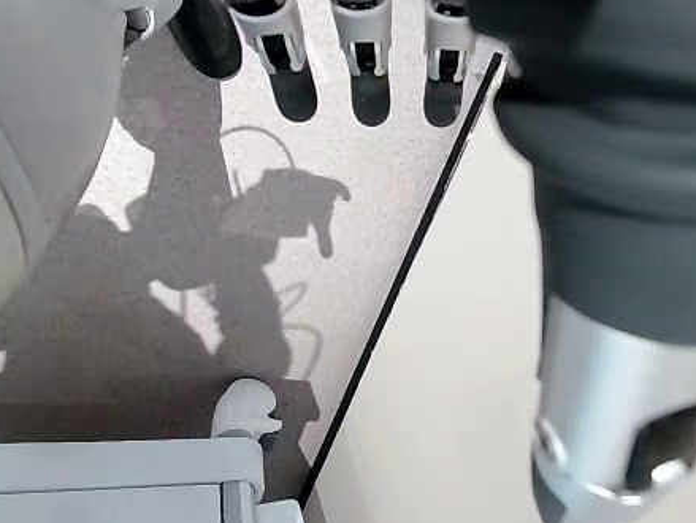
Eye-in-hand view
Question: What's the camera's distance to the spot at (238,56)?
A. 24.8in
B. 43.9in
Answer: A.

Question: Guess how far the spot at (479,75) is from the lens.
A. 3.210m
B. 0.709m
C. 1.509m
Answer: B.

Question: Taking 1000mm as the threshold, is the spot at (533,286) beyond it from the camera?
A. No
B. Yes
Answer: A.

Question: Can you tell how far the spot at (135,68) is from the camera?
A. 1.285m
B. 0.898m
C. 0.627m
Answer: C.

